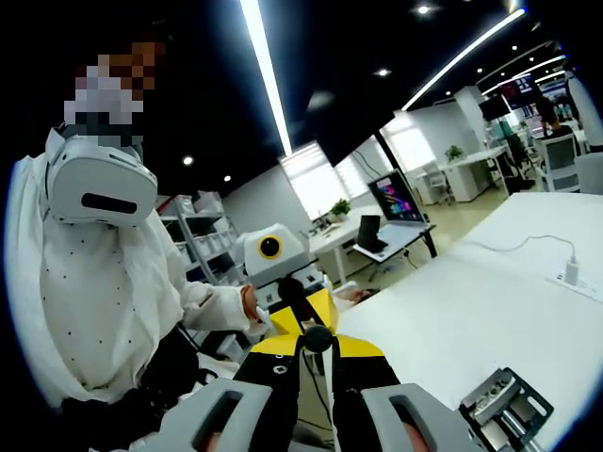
depth order pixel 317,104 vs pixel 341,227 - farther: pixel 341,227
camera-nearest of pixel 372,267 and pixel 414,257: pixel 414,257
pixel 301,211-pixel 421,259 closer to camera: pixel 421,259
d(pixel 301,211, pixel 414,257): 9.2 ft
distance from camera to pixel 378,192: 3.0 ft
pixel 421,259 → pixel 378,192 length: 5.0 ft
pixel 317,104–pixel 341,227 distance: 5.8 ft
